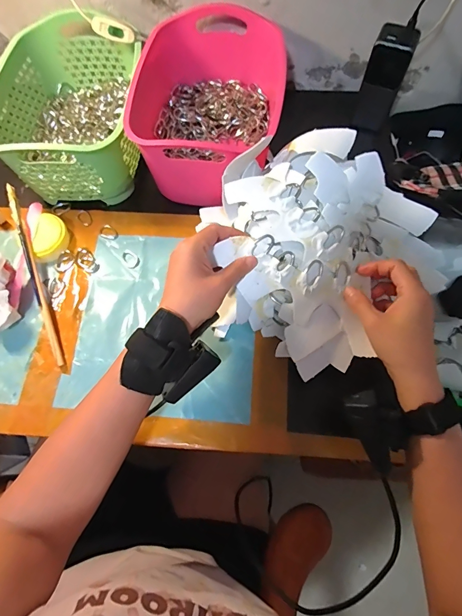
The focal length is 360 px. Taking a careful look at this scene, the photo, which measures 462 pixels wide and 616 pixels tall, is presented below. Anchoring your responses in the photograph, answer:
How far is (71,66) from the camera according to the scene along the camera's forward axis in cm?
58.7

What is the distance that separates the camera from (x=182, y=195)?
522 millimetres

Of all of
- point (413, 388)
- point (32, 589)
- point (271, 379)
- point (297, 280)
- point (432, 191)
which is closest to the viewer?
point (32, 589)

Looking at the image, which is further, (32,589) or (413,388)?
(413,388)

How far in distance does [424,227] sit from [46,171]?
1.604 feet

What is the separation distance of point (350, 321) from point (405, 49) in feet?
1.19

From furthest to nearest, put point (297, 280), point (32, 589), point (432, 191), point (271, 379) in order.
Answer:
point (432, 191) > point (271, 379) > point (297, 280) > point (32, 589)

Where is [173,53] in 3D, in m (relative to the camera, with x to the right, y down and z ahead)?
(-0.086, -0.381, 0.535)

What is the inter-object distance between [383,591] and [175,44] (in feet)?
4.14

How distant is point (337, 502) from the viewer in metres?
1.03

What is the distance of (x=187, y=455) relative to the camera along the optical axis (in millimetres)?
629

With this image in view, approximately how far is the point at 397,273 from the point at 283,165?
17.2 centimetres

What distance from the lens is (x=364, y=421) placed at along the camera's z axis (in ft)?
1.15

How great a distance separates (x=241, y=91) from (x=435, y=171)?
33.3 centimetres

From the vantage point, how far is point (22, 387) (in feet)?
1.46

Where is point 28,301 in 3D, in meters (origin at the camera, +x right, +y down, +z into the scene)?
(-0.277, -0.009, 0.490)

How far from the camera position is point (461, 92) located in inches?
24.33

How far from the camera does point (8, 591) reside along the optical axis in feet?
0.81

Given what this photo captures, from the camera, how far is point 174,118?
22.27 inches

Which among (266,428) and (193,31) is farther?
(193,31)

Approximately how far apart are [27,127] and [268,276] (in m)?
0.46

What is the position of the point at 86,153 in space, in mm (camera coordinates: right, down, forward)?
(-176, -188, 436)

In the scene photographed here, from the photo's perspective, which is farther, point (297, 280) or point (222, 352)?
point (222, 352)
